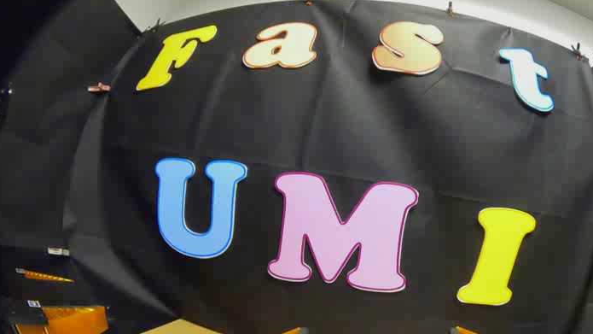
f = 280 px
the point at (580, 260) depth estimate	41.8 cm.
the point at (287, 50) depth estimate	77.6 cm.
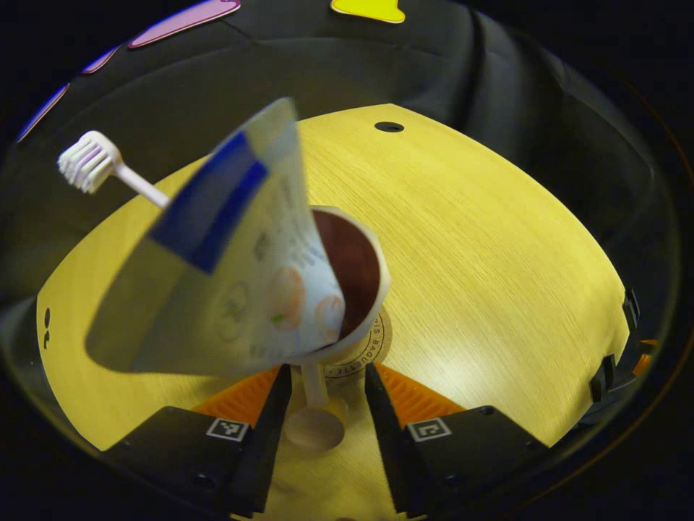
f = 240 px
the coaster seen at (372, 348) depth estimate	15.0 cm.
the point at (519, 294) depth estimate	16.8 cm.
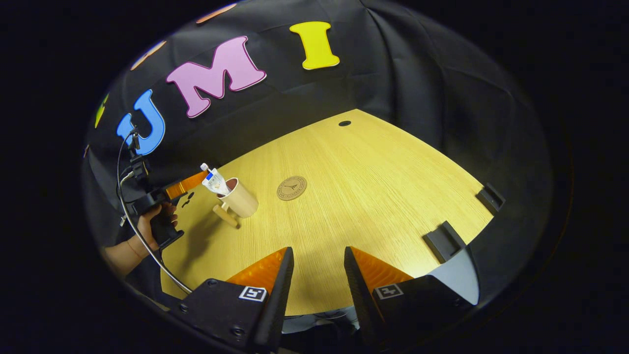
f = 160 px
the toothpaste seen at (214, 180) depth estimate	31.7 cm.
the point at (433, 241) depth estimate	19.5 cm.
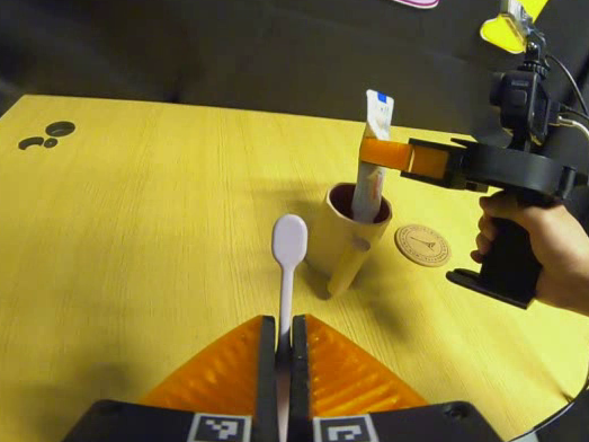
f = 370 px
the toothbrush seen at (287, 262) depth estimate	15.8 cm.
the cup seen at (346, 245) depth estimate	35.6 cm.
